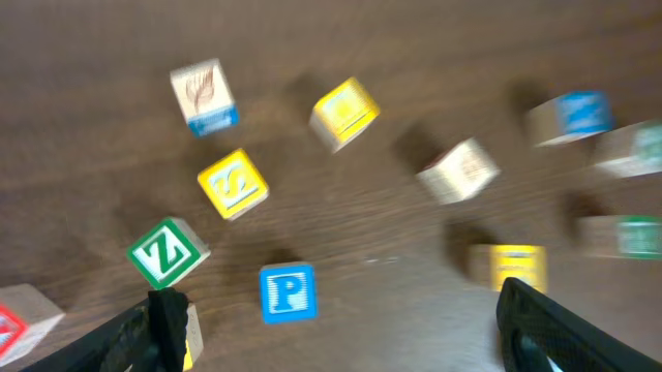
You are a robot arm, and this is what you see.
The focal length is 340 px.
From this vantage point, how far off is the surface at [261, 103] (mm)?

263 mm

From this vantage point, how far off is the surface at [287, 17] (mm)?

280 mm

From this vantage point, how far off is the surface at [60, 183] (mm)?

228 mm

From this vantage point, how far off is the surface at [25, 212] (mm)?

222 mm

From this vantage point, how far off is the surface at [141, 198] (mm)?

234 mm

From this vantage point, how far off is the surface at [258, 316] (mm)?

234 mm

